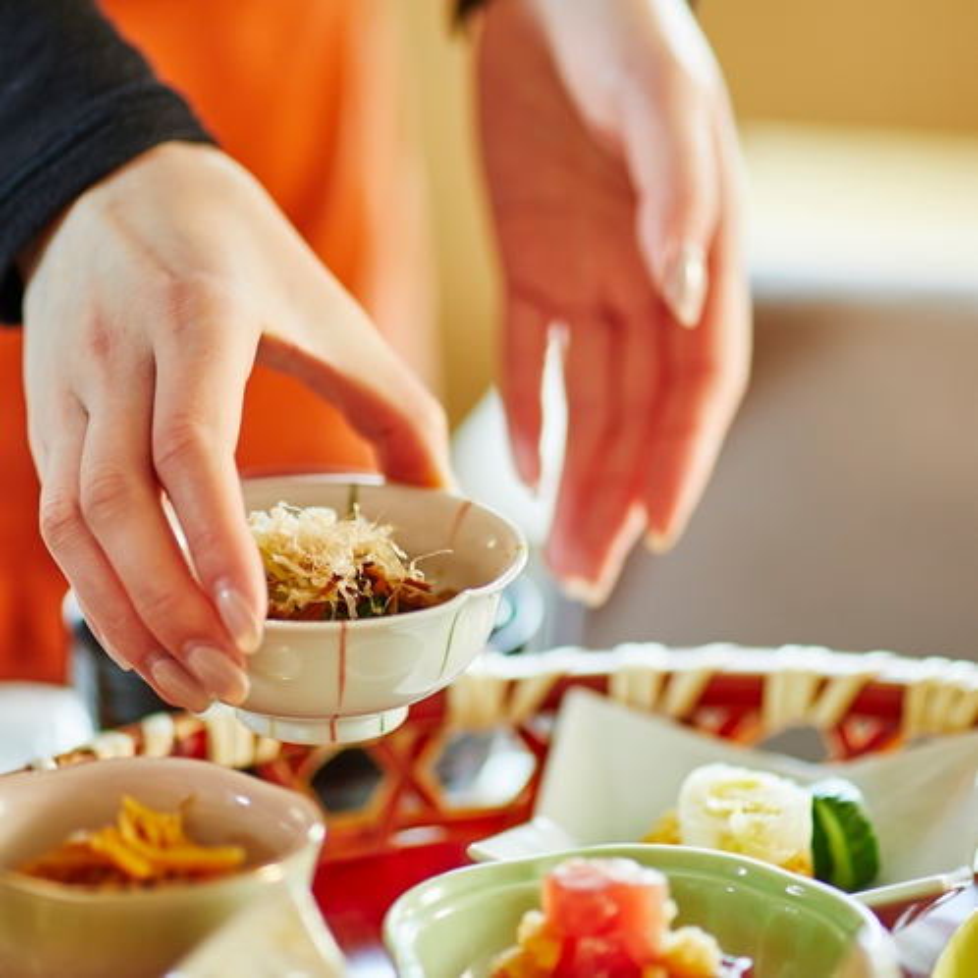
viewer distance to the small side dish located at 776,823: 22.8 inches
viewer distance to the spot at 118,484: 19.5 inches
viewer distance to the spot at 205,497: 19.2 inches
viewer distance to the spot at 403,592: 21.7 inches
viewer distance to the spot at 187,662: 19.2 inches
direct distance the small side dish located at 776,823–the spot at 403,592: 5.2 inches
